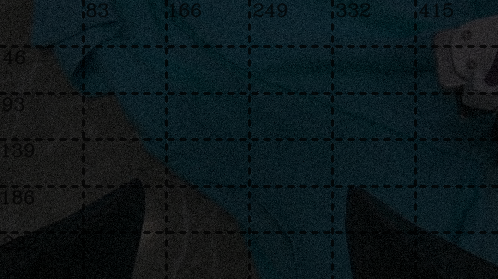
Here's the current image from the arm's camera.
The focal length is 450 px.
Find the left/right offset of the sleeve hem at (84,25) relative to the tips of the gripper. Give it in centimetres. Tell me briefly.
I'd say 13.4 centimeters to the left.
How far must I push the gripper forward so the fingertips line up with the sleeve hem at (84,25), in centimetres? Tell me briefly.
That'd be 20.7 centimeters.
